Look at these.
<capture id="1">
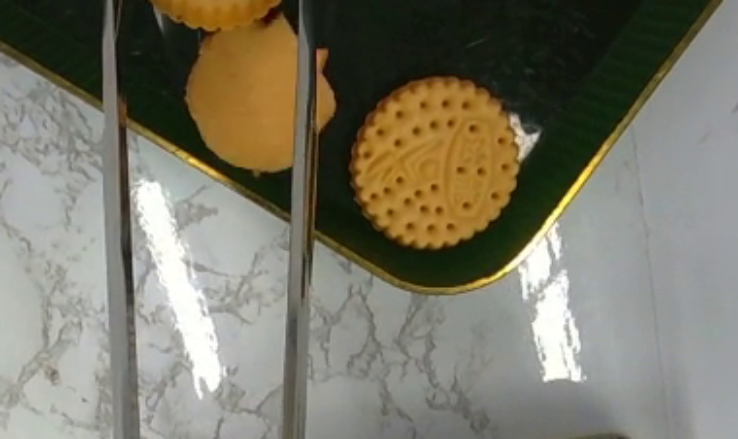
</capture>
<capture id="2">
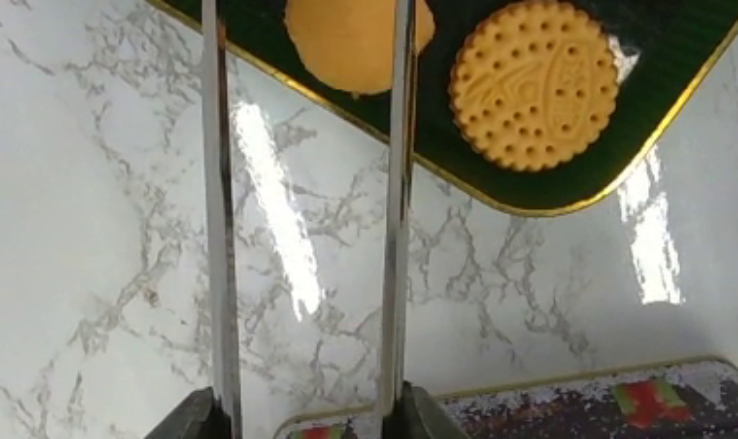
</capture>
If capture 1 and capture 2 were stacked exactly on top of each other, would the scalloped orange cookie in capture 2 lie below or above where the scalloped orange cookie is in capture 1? Above.
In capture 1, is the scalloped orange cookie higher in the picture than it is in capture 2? No.
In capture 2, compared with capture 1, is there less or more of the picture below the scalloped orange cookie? More.
